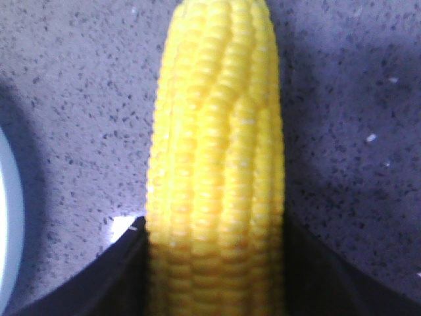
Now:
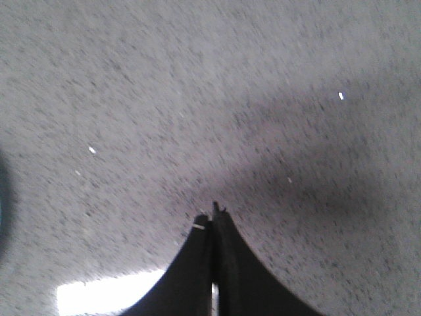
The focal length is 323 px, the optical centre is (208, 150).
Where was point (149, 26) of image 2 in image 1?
out of view
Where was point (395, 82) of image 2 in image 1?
out of view
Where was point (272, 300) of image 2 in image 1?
on the gripper
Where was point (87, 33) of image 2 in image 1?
out of view
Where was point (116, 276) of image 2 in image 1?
out of view
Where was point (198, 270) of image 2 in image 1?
on the gripper
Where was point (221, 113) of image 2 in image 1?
out of view
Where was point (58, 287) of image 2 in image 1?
out of view
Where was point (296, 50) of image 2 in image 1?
out of view
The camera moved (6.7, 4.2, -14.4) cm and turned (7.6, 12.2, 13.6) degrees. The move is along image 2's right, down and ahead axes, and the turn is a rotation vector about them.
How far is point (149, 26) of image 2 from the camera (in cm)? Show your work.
Match in image 1: out of view, so can't triangulate
Estimated depth: about 30.3 cm
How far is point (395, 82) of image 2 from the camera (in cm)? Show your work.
Match in image 1: out of view, so can't triangulate
Estimated depth: about 28.1 cm
